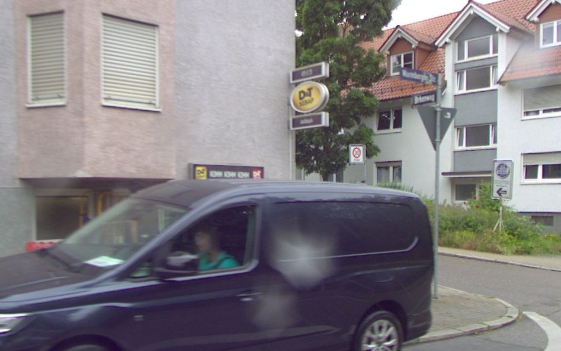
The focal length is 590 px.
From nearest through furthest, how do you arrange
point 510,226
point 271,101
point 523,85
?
point 271,101
point 510,226
point 523,85

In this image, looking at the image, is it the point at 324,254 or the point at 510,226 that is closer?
the point at 324,254

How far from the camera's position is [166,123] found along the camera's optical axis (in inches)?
392

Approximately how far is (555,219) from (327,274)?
23523mm

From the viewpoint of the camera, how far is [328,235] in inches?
207

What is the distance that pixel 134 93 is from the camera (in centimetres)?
956

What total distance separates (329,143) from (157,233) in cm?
2427

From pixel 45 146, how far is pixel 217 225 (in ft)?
16.5

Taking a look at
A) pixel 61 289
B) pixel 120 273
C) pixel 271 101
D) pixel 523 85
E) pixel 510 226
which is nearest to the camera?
pixel 61 289

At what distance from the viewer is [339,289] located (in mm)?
5326

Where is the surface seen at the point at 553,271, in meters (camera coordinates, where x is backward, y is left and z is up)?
(-15.30, -6.75, -2.32)

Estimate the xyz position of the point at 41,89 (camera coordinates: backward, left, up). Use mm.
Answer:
(-9138, 3805, 1329)

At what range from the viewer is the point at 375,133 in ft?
105

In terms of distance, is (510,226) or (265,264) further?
(510,226)

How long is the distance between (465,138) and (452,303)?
20867mm

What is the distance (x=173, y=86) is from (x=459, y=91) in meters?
21.8

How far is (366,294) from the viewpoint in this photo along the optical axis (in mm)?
5468

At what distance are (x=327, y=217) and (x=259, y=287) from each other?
3.14ft

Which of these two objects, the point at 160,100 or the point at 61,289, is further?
the point at 160,100

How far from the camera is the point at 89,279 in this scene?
4.06 metres

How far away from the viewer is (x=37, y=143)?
910 cm

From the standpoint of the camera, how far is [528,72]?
26.4m

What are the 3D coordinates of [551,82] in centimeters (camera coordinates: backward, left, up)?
(-2628, -1127, 367)
